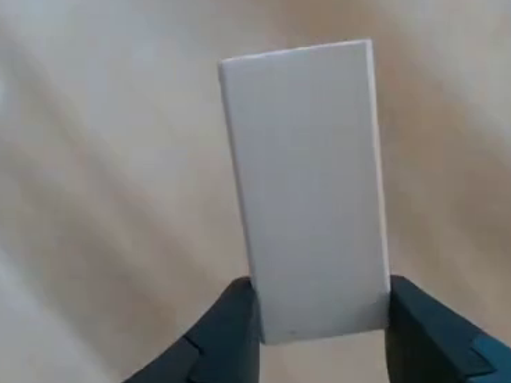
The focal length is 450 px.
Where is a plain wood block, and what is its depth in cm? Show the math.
Position in the image: (297, 92)
Opposite edges: (294, 50), (331, 335)
Size in pixels = √((331 − 294)² + (335 − 50)²) = 287 px
True size ≈ 6.0 cm
Distance from the camera = focal length × true size ÷ size in pixels = 450 × 6.0 ÷ 287 = 9.4 cm
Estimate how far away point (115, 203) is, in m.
0.167
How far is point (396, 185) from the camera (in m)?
0.165
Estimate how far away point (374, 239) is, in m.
0.096
